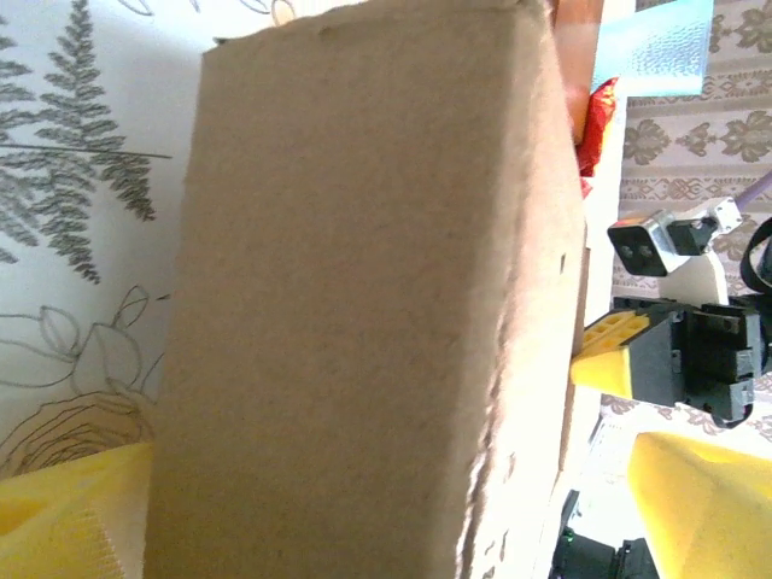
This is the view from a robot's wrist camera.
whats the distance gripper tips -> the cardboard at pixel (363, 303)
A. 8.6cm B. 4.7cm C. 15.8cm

B

